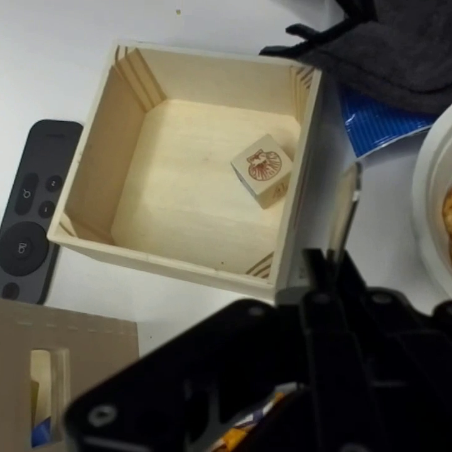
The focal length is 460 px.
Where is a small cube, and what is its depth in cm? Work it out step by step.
Pixel: (261, 164)
Opposite edges: (245, 186), (287, 156)
Apparent span = sqrt((287 - 245)^2 + (186 - 156)^2) = 52 px
True span ≈ 3.1 cm
Distance = focal length * true span / apparent span = 460 * 3.1 / 52 = 27.4 cm
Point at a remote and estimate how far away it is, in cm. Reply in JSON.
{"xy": [24, 253], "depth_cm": 31.7}
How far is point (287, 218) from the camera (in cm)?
23.9
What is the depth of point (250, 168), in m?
0.279
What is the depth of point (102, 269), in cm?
31.3
